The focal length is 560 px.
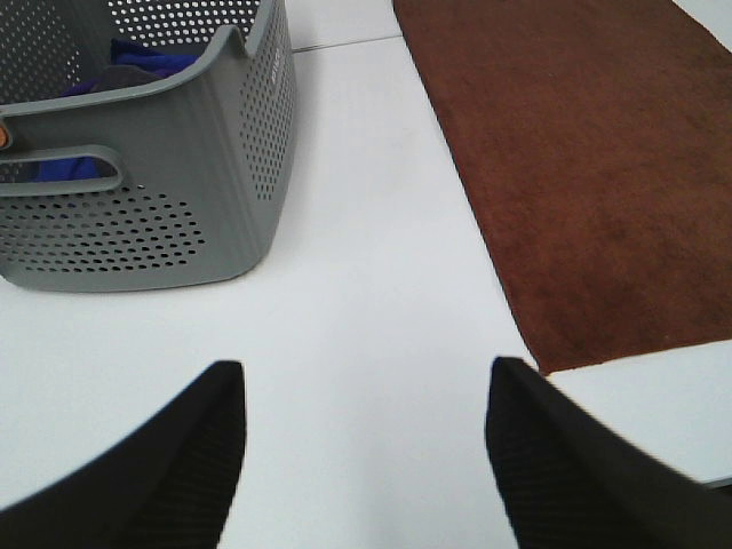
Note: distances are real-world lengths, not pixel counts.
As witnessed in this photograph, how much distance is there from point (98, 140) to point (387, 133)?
30.8cm

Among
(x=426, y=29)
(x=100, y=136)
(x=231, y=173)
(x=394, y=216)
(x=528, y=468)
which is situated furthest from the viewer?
(x=426, y=29)

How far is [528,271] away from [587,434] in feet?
1.228

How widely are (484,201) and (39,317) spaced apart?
1.256 feet

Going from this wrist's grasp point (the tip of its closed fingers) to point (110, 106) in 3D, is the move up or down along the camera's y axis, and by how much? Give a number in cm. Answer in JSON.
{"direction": "up", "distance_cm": 11.1}

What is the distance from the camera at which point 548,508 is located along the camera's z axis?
0.293 feet

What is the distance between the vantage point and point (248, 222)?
42.9 centimetres

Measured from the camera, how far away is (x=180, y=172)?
1.193 ft

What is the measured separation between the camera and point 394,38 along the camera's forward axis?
2.294 ft

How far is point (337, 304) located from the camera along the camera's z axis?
17.41 inches

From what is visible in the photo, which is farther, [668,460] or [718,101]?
[718,101]

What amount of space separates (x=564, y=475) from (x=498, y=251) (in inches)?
15.38

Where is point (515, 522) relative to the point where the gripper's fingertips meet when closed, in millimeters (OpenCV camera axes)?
(28, 18, -16)

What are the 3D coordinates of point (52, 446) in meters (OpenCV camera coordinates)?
(-0.210, 0.133, 0.384)

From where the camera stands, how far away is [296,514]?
34.3 centimetres

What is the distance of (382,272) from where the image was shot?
18.10 inches

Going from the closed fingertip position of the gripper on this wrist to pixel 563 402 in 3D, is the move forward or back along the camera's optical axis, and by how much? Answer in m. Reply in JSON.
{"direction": "back", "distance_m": 0.023}

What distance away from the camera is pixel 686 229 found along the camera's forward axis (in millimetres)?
463

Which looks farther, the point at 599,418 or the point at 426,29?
the point at 426,29

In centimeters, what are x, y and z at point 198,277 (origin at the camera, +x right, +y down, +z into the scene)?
(-13.2, 2.2, 45.3)

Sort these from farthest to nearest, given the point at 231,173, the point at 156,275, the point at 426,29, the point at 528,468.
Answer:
1. the point at 426,29
2. the point at 156,275
3. the point at 231,173
4. the point at 528,468

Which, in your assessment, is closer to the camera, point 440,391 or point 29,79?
point 440,391

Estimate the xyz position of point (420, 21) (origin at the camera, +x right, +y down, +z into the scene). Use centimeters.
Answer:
(7.2, -29.0, 72.1)

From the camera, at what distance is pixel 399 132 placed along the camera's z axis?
578 millimetres

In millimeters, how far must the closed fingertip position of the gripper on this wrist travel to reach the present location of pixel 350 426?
270

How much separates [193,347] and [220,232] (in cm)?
9.0

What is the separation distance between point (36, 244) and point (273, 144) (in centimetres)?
19.3
